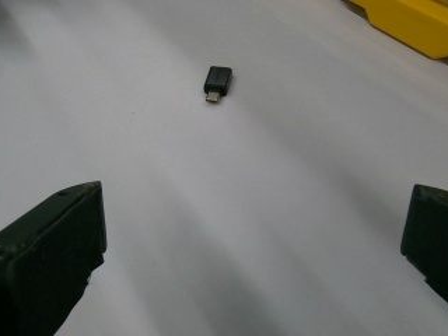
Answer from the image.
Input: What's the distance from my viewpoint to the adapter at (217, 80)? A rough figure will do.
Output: 19 centimeters from the camera.
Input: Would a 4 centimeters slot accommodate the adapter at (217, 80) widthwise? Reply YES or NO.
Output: YES
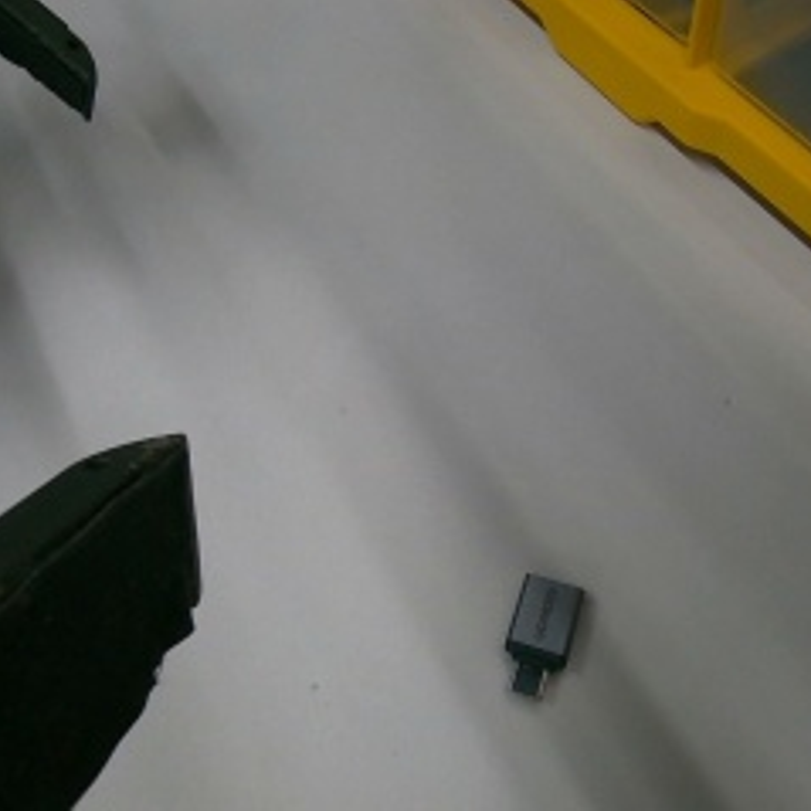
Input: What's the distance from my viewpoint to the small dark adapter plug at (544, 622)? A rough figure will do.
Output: 17 centimeters from the camera.
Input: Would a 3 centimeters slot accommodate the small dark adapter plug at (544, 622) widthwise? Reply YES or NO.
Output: YES
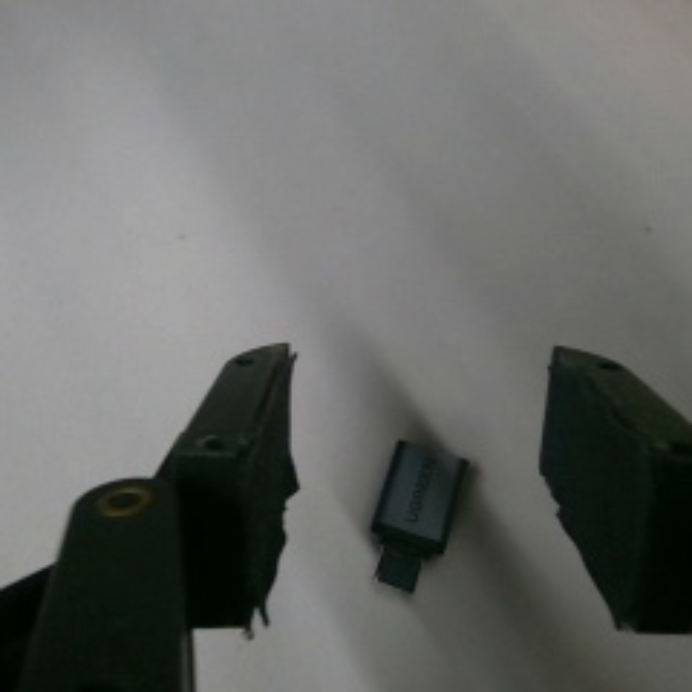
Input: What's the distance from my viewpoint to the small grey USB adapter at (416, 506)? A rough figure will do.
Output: 12 centimeters from the camera.
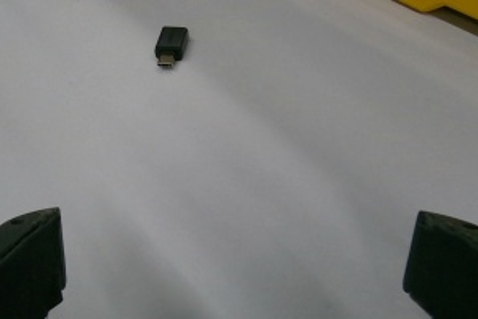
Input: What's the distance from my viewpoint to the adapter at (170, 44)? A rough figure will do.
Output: 18 centimeters from the camera.
